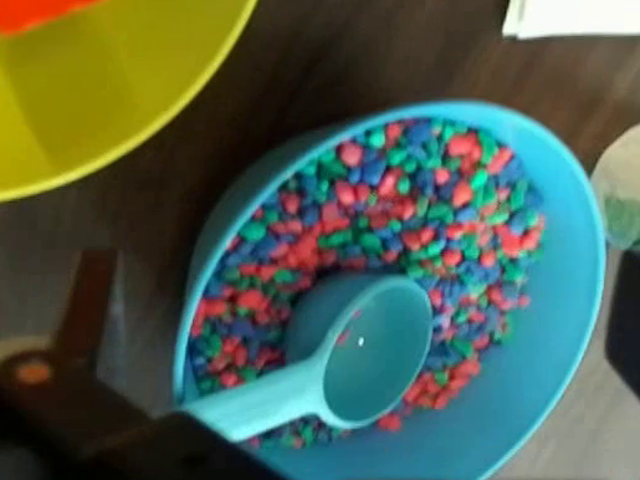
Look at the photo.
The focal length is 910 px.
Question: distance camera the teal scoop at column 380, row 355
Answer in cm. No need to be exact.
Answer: 36 centimeters.

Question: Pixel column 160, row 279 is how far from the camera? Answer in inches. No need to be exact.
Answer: 14 inches.

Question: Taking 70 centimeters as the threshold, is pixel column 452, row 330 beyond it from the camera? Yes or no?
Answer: No.

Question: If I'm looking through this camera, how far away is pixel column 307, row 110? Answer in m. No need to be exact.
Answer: 0.36 meters.

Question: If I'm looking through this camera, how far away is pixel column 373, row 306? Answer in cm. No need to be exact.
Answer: 35 centimeters.

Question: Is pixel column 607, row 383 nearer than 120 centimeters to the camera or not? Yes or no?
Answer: Yes.

